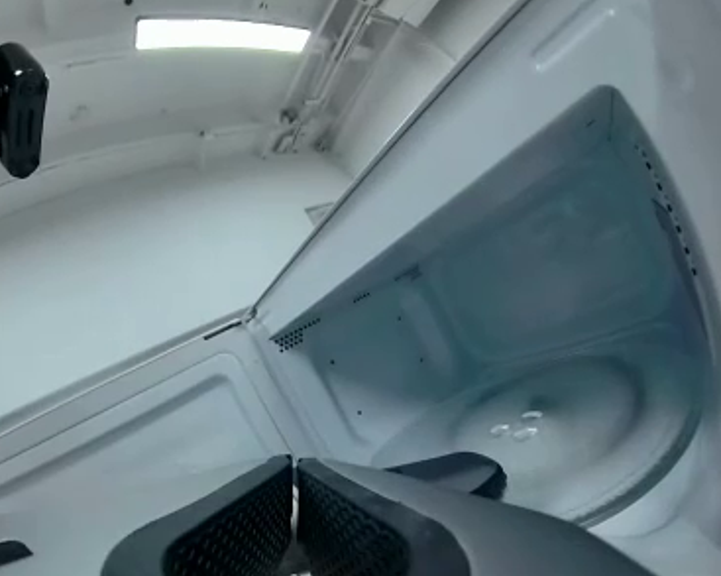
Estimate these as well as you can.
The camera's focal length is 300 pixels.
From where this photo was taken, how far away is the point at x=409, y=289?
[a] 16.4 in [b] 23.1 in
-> a
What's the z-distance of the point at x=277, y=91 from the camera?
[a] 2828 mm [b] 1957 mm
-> a
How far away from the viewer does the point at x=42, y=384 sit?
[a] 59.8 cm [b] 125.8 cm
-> b
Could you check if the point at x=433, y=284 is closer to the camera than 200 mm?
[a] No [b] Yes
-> a
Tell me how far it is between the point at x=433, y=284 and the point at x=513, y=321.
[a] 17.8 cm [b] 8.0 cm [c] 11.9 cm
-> c
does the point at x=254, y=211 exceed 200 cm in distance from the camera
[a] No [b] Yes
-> b
